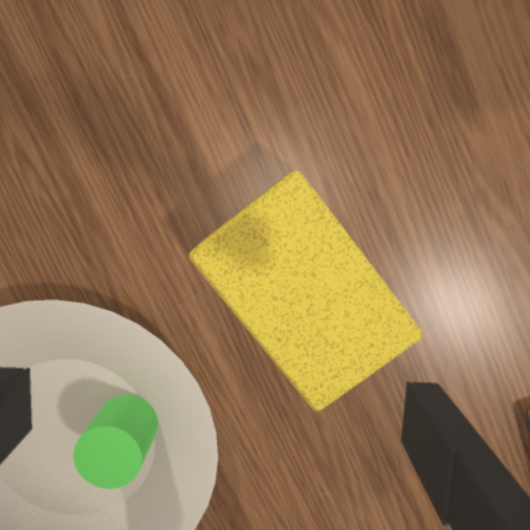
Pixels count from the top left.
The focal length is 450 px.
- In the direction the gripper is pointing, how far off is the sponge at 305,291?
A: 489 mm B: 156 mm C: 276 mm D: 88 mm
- D
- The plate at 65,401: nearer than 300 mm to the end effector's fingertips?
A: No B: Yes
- B
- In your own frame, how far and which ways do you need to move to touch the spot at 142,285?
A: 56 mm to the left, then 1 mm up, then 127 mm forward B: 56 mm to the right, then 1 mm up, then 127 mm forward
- A
